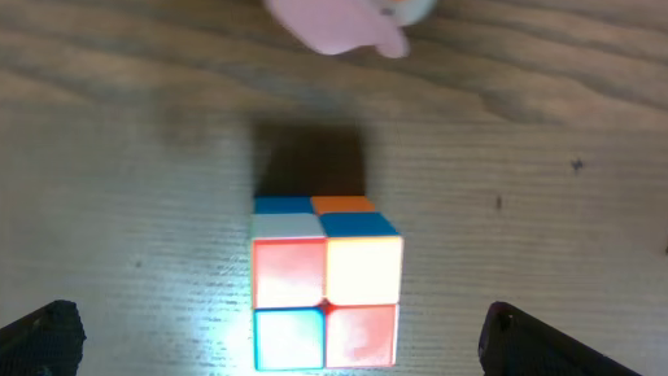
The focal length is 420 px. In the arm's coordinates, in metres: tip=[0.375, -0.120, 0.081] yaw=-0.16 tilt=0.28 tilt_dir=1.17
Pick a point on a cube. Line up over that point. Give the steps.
Cube: at (323, 284)
Spot straight below the gripper: (262, 257)
Gap right in the picture ≈ 0.020 m
Gap up in the picture ≈ -0.010 m
Picture right, in the arm's axes = (cos(yaw), sin(yaw)) = (cos(-0.16), sin(-0.16)) = (0.987, -0.159)
Picture up, in the arm's axes = (-sin(yaw), cos(yaw)) = (0.159, 0.987)
Move = gap right · picture right + gap up · picture up = 0.020 · (0.987, -0.159) + (-0.010) · (0.159, 0.987) = (0.018, -0.013) m
Goal = tip + move = (0.375, -0.120) + (0.018, -0.013) = (0.393, -0.133) m
Length of the move = √(0.018² + (-0.013)²) = 0.022 m
Lined up already (within 0.02 m)? 0.022 ≥ 0.02, so no
